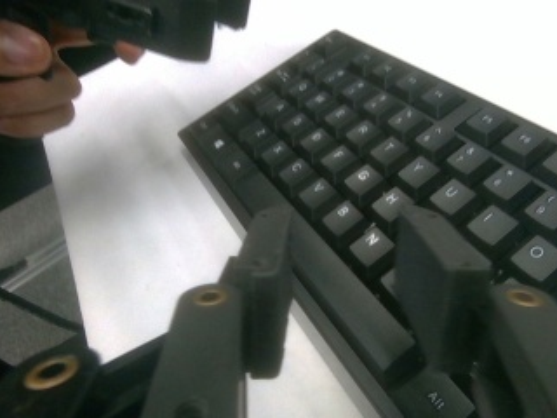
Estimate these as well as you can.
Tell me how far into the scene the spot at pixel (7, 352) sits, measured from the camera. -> About 103.1 cm
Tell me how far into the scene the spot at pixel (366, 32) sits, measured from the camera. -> About 27.6 cm
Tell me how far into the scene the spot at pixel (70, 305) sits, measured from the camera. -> About 105.5 cm
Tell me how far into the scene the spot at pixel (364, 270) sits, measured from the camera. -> About 14.2 cm
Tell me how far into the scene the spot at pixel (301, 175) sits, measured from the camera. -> About 18.0 cm
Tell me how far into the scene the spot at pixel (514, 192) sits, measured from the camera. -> About 13.6 cm
